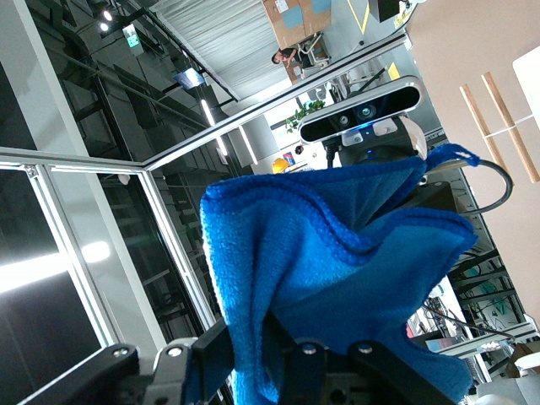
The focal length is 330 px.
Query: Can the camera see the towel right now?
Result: Yep.
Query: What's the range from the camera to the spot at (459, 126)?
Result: Roughly 102.9cm.
